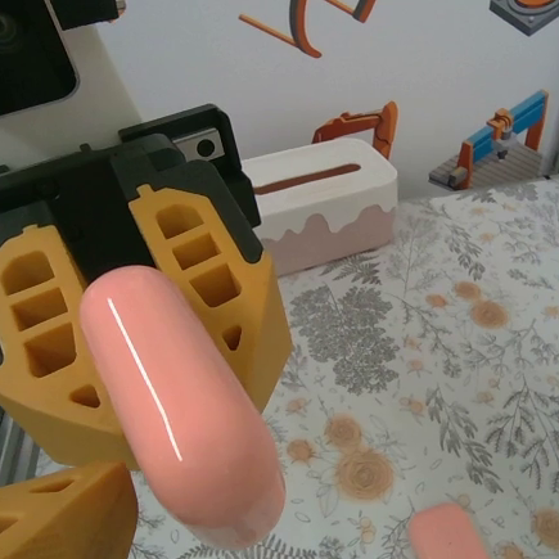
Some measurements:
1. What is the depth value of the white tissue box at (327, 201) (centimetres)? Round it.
The camera is 53 cm from the white tissue box at (327, 201).
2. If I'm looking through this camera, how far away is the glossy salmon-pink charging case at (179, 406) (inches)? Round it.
Around 3 in.
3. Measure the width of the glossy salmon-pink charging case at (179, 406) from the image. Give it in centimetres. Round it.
Just about 2 cm.
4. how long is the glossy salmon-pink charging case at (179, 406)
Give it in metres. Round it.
Maybe 0.06 m.
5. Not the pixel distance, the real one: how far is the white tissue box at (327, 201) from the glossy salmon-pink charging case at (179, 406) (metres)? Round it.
I get 0.47 m.
